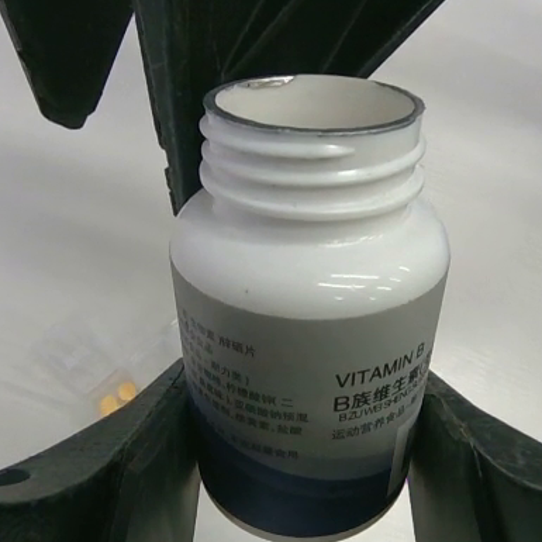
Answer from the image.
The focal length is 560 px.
the small bottle at 310,254 measured width (m): 0.047
physical length of the small bottle at 310,254 (m): 0.091
